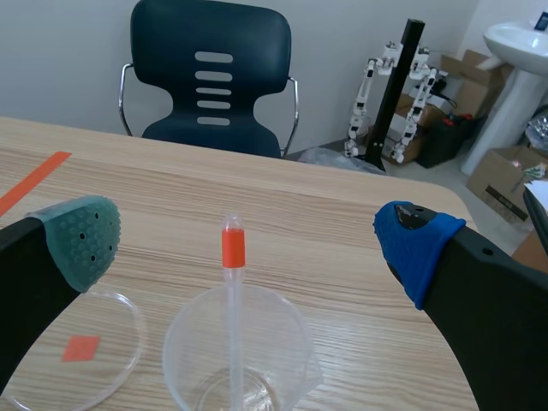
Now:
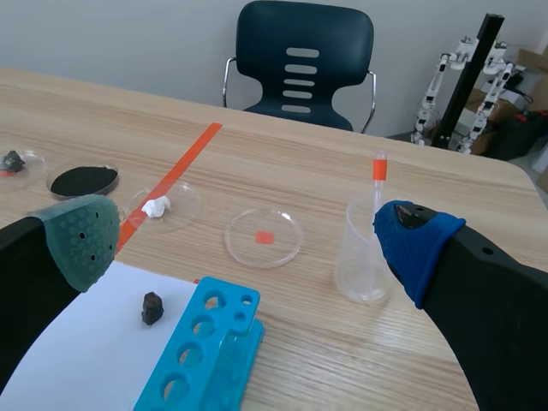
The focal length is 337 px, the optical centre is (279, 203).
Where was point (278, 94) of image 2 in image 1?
[192, 105]
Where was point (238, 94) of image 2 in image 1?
[147, 105]
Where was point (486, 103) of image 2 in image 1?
[415, 108]
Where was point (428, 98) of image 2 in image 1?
[359, 105]
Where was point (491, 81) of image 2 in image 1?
[417, 86]
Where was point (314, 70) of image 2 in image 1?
[229, 77]
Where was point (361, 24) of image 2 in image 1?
[277, 26]
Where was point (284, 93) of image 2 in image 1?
[199, 104]
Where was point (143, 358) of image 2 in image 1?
out of view
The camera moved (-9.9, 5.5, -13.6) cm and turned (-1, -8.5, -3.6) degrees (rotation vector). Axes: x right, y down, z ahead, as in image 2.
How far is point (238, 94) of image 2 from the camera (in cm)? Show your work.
Match in image 1: (147, 105)
Lens distortion: small
Corrected for the turn = (147, 105) rotated by (1, 8.5, 3.6) degrees = (208, 97)
Disparity in x = 208 - 238 = -30 px
Pixels from centre = 208 - 279 = -71 px
Depth = (focal length × move right - pixels from centre × move ahead) / disparity = (337 × (-9.9) - (-71) × (-13.6)) / (-30) = (-3336.3 - 965.6) / (-30) = -4301.9 / (-30) = 143.4 cm
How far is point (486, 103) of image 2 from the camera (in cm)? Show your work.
Match in image 1: (415, 108)
Lens distortion: small
Corrected for the turn = (415, 108) rotated by (1, 8.5, 3.6) degrees = (485, 105)
Disparity in y = 105 - 103 = 2 px, too small to triangulate
Depth by eye ≈ 168.0 cm
